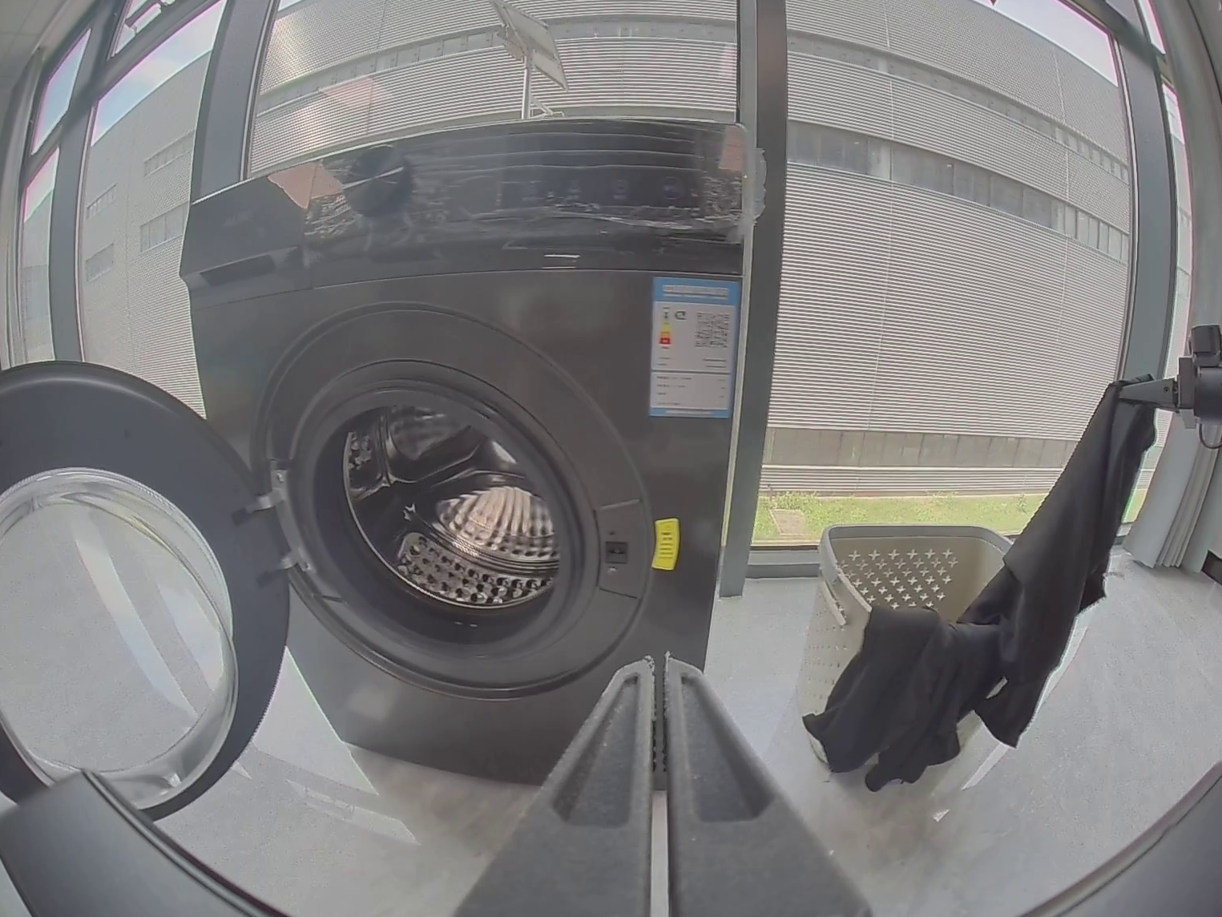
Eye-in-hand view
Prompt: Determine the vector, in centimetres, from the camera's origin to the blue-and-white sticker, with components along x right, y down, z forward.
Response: [3.6, -9.9, 30.8]

